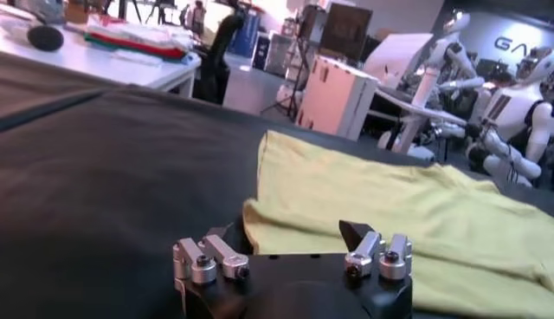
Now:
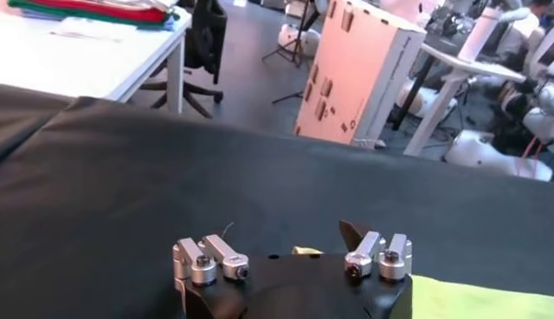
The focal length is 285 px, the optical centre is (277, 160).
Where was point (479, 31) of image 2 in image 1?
[425, 85]
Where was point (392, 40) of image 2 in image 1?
[352, 84]
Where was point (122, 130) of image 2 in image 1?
[154, 98]
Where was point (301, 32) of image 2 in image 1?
[296, 91]
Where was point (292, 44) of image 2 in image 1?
[287, 100]
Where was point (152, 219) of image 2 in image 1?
[170, 127]
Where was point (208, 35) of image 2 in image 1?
[213, 82]
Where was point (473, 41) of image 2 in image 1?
[420, 91]
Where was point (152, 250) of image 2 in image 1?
[169, 135]
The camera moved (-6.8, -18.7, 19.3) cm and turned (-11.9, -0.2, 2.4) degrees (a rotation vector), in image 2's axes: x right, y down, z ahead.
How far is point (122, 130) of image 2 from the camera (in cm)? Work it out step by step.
Match in image 1: (154, 98)
Lens distortion: small
Without the rotation = (154, 98) rotated by (11.9, 0.2, -2.4) degrees = (143, 38)
Parallax in y = 38 - 130 = -92 px
Pixels from centre = 38 - 160 = -122 px
Depth = (focal length * move down - pixels from centre * move ahead) / parallax = (285 * (-18.7) - (-122) * 19.3) / (-92) = (-5329.5 - (-2354.6)) / (-92) = -2974.9 / (-92) = 32.3 cm
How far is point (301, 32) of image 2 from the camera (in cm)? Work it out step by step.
Match in image 1: (296, 91)
Lens distortion: small
Without the rotation = (296, 91) rotated by (11.9, 0.2, -2.4) degrees = (294, 23)
Parallax in y = 23 - 32 = -9 px, too small to triangulate
Depth by eye: about 329.3 cm
